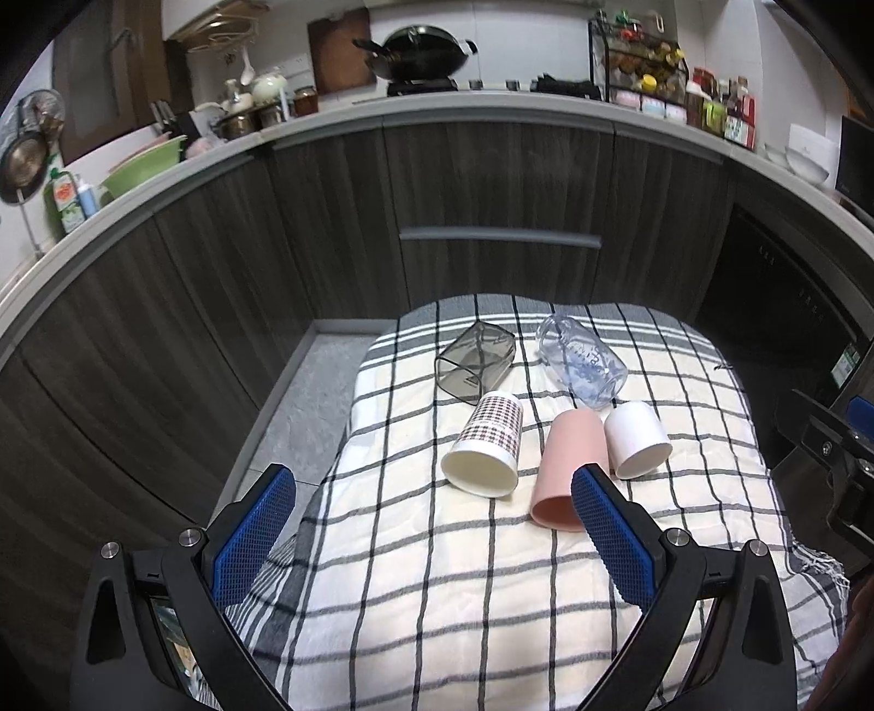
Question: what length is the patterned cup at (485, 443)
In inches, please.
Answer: 4.1in

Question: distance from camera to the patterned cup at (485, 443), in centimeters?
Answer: 29.1cm

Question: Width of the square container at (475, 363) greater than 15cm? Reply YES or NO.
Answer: NO

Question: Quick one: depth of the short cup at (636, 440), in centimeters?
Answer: 28.3cm

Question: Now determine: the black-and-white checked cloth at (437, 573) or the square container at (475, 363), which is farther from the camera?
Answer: the square container

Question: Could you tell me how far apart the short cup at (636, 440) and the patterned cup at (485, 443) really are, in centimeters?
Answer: 15.4cm

